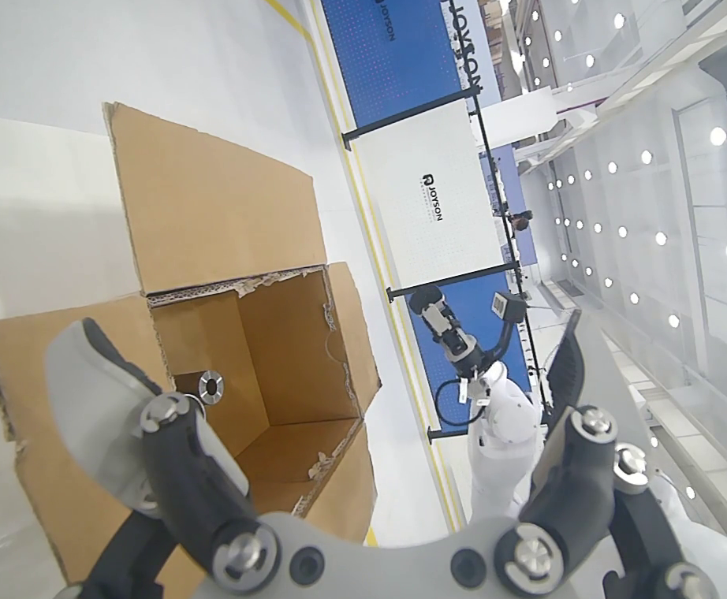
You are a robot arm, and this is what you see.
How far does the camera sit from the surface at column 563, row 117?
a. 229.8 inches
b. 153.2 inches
a
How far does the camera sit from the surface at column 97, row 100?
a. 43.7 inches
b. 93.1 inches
a
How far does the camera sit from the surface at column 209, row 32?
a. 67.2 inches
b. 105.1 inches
a
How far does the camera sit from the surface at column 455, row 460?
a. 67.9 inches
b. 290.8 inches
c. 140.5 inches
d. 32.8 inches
c
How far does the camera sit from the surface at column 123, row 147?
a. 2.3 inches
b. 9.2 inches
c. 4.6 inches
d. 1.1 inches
b
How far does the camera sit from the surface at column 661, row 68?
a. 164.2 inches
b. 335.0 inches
a
